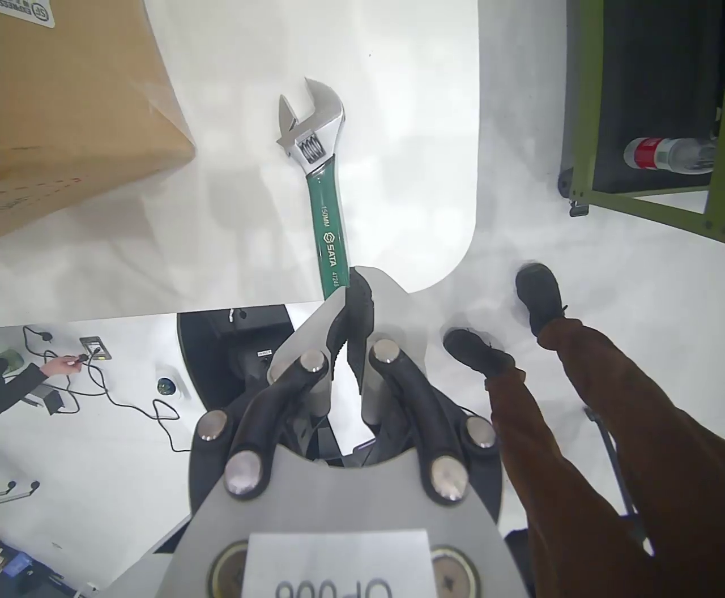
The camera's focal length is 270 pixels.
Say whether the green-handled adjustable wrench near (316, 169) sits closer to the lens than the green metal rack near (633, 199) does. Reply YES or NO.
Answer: YES
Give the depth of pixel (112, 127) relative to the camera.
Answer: I'd estimate 119 mm.
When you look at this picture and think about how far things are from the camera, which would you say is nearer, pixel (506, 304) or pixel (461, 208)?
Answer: Pixel (461, 208) is in front.
